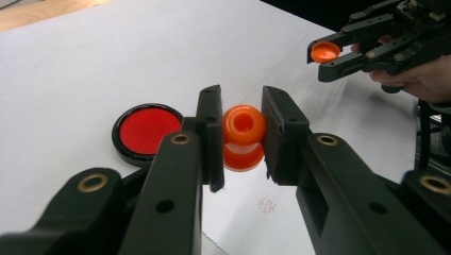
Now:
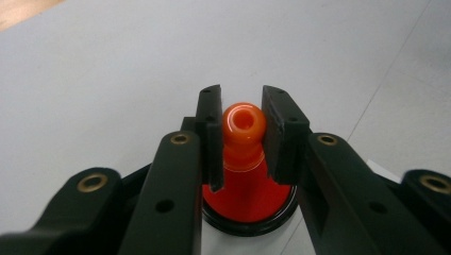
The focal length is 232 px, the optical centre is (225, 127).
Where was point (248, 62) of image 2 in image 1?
[169, 72]
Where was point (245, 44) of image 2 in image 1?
[169, 62]
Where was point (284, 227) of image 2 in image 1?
hidden
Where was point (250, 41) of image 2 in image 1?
[173, 61]
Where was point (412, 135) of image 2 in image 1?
hidden
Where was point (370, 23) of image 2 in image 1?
[257, 56]
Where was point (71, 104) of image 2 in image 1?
[33, 90]
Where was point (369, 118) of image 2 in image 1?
hidden
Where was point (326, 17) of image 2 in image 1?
[228, 50]
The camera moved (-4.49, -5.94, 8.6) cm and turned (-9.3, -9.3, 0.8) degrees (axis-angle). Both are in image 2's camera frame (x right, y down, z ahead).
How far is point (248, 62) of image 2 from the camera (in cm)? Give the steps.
Match in image 1: (169, 72)
Lens distortion: small
Corrected for the turn = (169, 72) rotated by (9.3, 9.3, -0.8) degrees = (205, 33)
Disparity in x = 205 - 248 = -43 px
Pixels from centre = 205 - 225 = -20 px
Depth = (focal length · move right - pixels from centre · move ahead) / disparity = (232 · (-4.49) - (-20) · 8.6) / (-43) = (-1041.68 - (-172)) / (-43) = -869.68 / (-43) = 20.2 cm
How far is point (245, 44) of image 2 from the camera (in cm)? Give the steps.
Match in image 1: (169, 62)
Lens distortion: small
Corrected for the turn = (169, 62) rotated by (9.3, 9.3, -0.8) degrees = (204, 22)
Disparity in x = 204 - 245 = -41 px
Pixels from centre = 204 - 225 = -21 px
Depth = (focal length · move right - pixels from centre · move ahead) / disparity = (232 · (-4.49) - (-21) · 8.6) / (-41) = (-1041.68 - (-180.6)) / (-41) = -861.08 / (-41) = 21.0 cm
